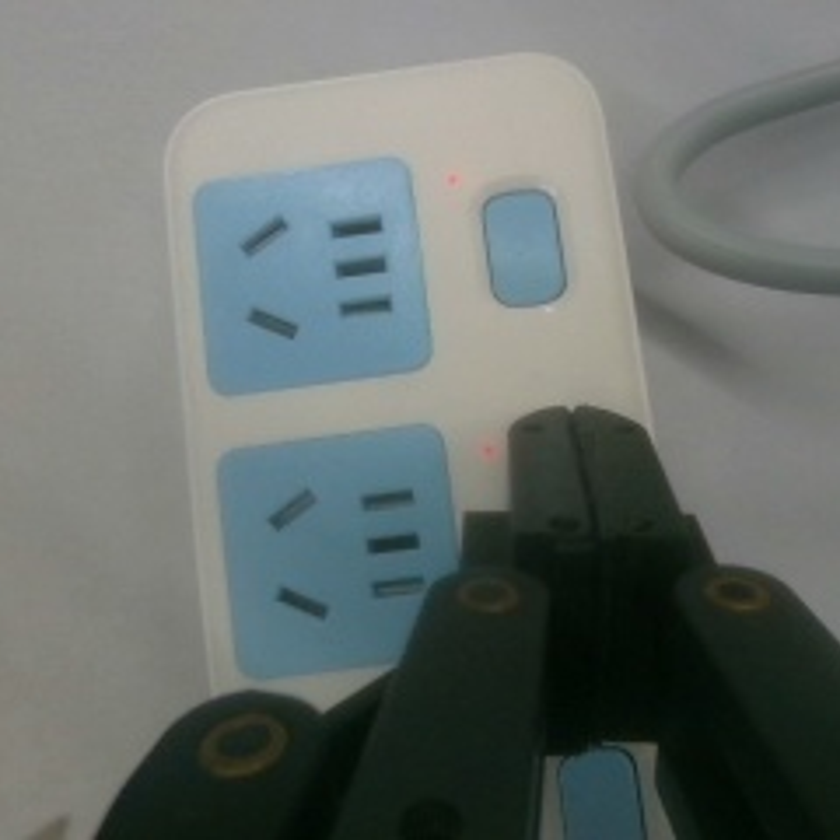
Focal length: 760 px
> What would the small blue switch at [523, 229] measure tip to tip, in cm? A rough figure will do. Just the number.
2
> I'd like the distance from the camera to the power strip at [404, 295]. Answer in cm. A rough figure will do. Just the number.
12
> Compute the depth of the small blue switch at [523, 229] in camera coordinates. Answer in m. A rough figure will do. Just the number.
0.12
